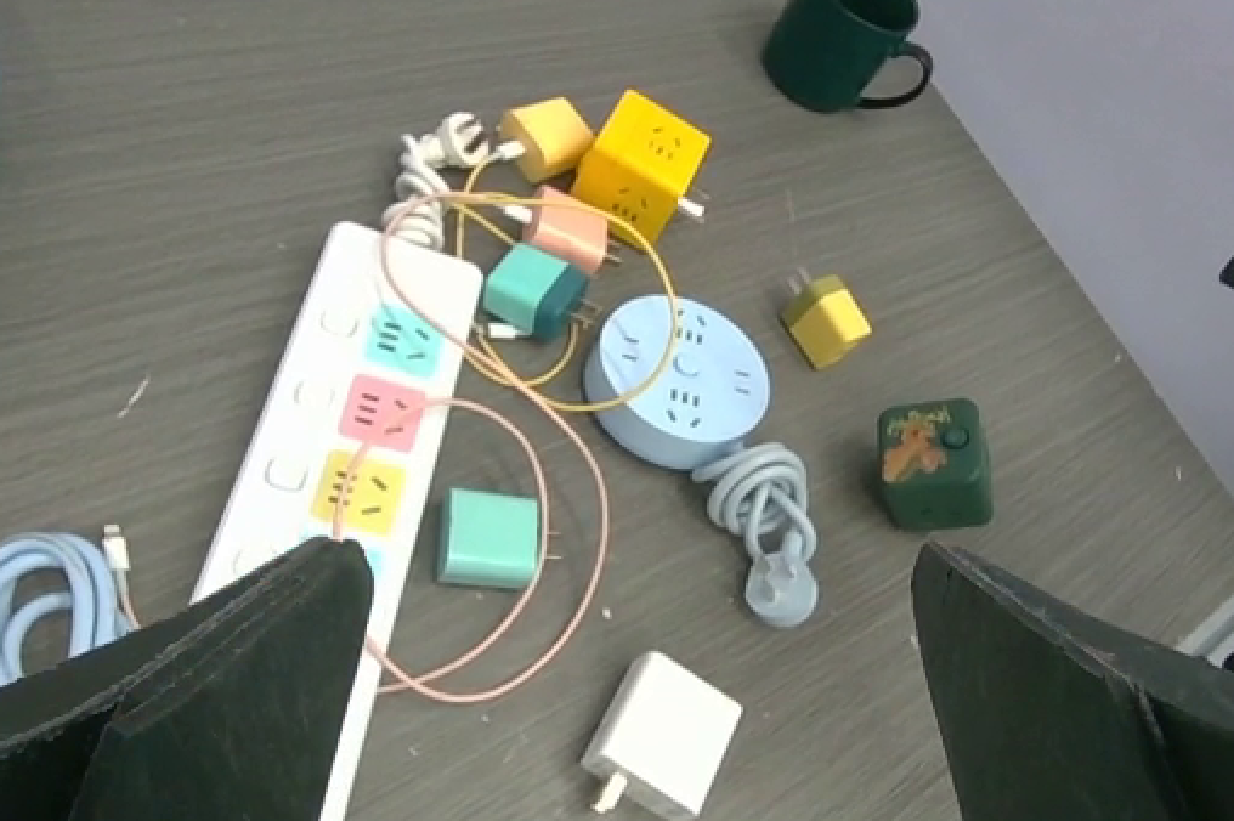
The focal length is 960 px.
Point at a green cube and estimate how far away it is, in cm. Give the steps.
Location: (489, 547)
Endpoints: (439, 534), (538, 544)
Apparent size = sqrt((538 - 439)^2 + (544 - 534)^2) = 100 px
Physical size ≈ 4.5 cm
Distance from the camera = focal length * physical size / apparent size = 960 * 4.5 / 100 = 43.2 cm
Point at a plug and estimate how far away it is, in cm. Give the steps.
Location: (666, 729)
Endpoints: (634, 800), (695, 676)
Apparent size = sqrt((695 - 634)^2 + (800 - 676)^2) = 138 px
Physical size ≈ 6.1 cm
Distance from the camera = focal length * physical size / apparent size = 960 * 6.1 / 138 = 42.4 cm
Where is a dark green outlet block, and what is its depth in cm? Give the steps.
Location: (936, 472)
Endpoints: (927, 404), (940, 527)
Apparent size = sqrt((940 - 927)^2 + (527 - 404)^2) = 124 px
Physical size ≈ 7.2 cm
Distance from the camera = focal length * physical size / apparent size = 960 * 7.2 / 124 = 55.7 cm
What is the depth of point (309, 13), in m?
0.570
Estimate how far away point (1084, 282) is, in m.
0.802
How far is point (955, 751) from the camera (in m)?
0.132
